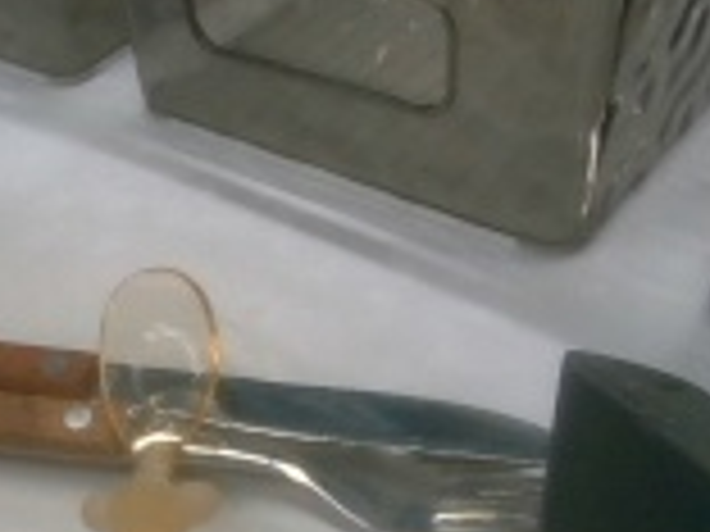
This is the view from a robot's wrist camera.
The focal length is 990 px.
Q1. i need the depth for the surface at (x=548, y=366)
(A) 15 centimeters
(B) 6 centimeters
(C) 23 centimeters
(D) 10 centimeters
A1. C

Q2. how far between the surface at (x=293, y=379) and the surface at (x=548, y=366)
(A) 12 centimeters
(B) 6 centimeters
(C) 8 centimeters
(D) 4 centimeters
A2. B

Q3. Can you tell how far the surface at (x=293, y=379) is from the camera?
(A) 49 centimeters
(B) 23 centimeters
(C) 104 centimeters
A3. B

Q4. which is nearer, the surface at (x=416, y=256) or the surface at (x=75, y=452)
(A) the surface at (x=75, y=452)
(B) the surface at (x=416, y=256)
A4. A

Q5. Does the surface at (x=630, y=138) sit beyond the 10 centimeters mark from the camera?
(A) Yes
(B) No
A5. A

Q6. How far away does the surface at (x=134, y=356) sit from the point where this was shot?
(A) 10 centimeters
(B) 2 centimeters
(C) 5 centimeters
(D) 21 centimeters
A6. D

